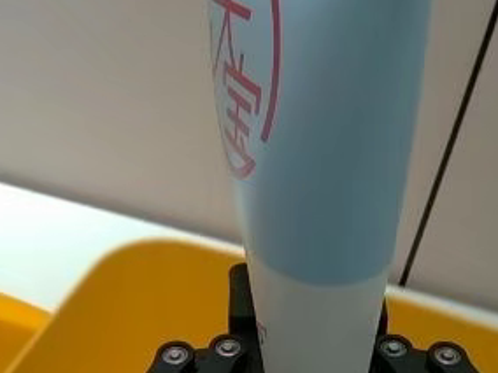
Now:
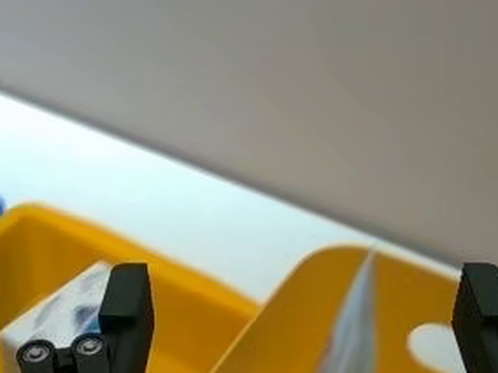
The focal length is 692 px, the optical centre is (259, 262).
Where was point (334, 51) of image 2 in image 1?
[130, 41]
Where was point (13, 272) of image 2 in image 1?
out of view
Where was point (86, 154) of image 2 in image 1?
out of view
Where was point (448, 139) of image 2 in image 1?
hidden
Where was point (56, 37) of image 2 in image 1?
out of view
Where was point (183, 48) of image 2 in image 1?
out of view
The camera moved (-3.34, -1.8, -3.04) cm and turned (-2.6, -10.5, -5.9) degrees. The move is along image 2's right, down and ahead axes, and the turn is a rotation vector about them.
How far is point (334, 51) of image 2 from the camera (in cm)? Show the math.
Match in image 1: (130, 41)
Lens distortion: small
Without the rotation = (130, 41) rotated by (2.6, 10.5, 5.9) degrees = (282, 4)
Parallax in x = 282 − 334 = -52 px
Pixels from centre = 282 − 259 = 23 px
Depth = (focal length × move right − pixels from centre × move ahead) ÷ parallax = (692 × (-3.34) − 23 × (-3.04)) ÷ (-52) = (-2311.28 − (-69.92)) ÷ (-52) = -2241.36 ÷ (-52) = 43.1 cm
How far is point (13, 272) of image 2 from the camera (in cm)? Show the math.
Match in image 1: out of view, so can't triangulate
Estimated depth ≈ 40.6 cm
